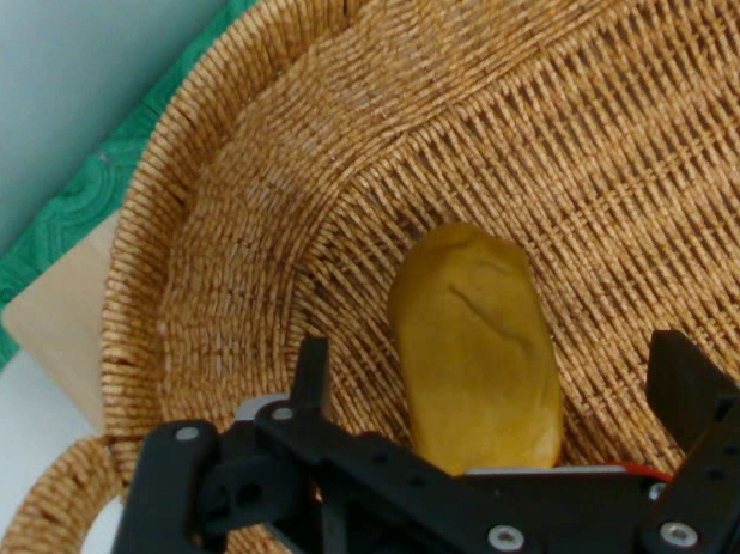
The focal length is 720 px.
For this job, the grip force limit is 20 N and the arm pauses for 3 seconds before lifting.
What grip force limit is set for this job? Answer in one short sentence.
The grip force limit is 20 N.

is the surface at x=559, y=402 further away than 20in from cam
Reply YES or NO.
NO

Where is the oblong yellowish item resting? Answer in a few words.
Inside a basket

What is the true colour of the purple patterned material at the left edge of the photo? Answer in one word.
Green

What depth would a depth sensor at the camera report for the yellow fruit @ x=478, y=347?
8.6in

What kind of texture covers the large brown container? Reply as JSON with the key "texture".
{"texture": "woven"}

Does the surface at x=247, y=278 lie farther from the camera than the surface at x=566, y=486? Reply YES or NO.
YES

